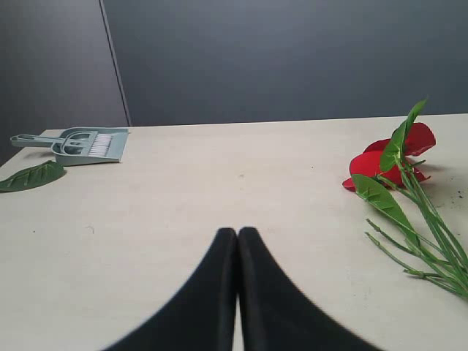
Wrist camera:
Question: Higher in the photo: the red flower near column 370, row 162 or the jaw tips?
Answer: In the photo, the red flower near column 370, row 162 appears higher than the jaw tips.

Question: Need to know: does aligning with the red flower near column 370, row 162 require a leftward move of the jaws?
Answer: no

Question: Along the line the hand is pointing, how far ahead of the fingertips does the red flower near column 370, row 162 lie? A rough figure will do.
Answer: Looks like 33 centimeters.

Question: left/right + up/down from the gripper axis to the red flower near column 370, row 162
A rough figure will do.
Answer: Go 17 centimeters right and 10 centimeters down.

